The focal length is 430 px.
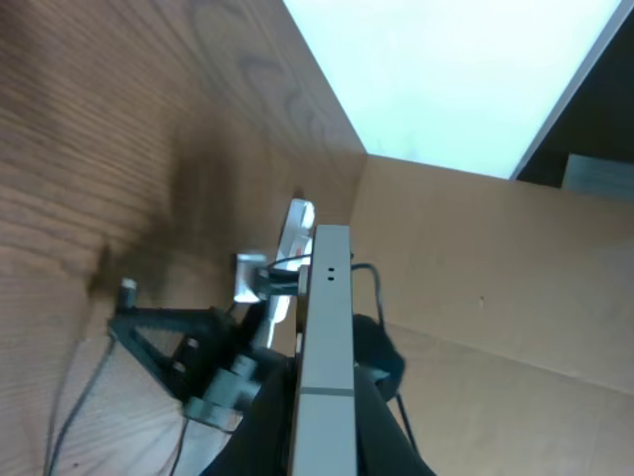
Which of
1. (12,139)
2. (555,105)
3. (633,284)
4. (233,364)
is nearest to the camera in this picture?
(12,139)

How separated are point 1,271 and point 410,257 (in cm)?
89.8

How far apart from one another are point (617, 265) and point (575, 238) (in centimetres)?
9.9

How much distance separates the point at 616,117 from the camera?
0.731 meters

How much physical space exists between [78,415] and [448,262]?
849 mm

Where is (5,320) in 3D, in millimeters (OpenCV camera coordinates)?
(-206, 55, 283)

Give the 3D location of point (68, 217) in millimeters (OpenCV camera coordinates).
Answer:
(-180, -15, 310)

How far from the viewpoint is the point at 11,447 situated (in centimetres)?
31.1

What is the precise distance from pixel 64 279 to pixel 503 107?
67.0cm

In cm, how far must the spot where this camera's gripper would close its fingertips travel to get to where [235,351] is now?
26.0

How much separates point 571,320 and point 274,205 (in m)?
0.722

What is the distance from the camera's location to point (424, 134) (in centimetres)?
88.5

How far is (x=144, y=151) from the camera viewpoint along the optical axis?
0.365 metres

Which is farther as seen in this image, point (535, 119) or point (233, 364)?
point (535, 119)

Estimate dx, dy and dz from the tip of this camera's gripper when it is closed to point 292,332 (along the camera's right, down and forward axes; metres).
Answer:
(-0.050, 0.160, 0.786)

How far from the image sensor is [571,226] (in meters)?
0.954

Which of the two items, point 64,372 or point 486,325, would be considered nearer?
point 64,372

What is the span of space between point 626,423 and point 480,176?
2.003ft

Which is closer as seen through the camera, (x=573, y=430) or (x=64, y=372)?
(x=64, y=372)

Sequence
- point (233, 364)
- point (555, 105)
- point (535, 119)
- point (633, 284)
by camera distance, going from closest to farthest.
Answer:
point (233, 364) → point (555, 105) → point (535, 119) → point (633, 284)

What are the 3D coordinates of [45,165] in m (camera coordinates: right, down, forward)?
(-0.179, -0.048, 0.283)

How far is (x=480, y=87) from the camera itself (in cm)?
65.1

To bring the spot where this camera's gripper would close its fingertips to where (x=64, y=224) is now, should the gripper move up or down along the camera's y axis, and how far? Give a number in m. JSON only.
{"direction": "up", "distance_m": 0.044}

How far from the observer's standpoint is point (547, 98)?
63.6cm

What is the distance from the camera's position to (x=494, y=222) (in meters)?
1.007

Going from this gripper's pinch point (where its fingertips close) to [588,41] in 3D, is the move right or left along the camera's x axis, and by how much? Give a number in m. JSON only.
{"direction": "right", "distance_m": 0.319}

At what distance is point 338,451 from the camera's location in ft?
0.212
